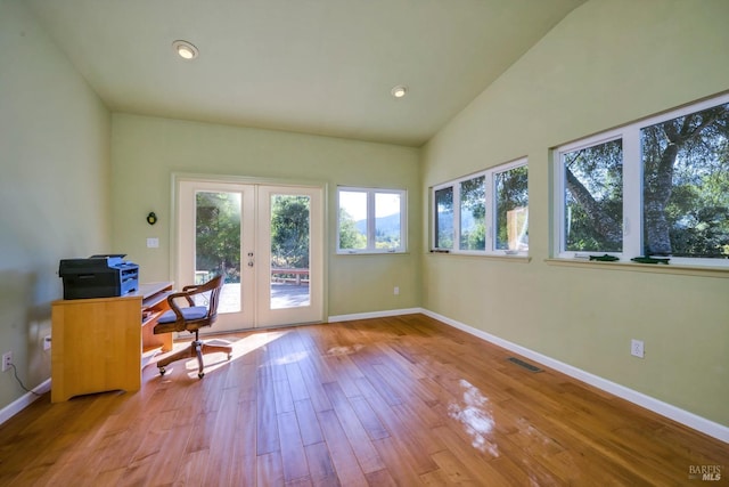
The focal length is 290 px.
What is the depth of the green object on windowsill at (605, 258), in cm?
233.0
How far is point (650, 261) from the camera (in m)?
2.071
